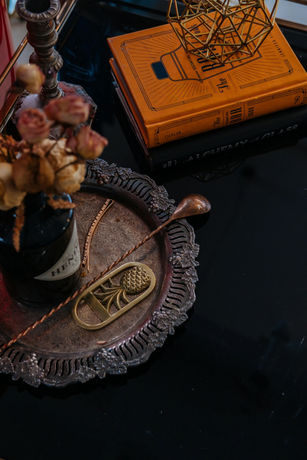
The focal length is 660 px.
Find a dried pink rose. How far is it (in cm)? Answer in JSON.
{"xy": [68, 110], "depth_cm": 52.7}
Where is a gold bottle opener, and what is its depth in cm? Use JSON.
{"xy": [115, 294], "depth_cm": 73.6}
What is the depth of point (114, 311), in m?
0.733
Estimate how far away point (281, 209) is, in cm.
84.2
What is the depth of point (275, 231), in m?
0.825
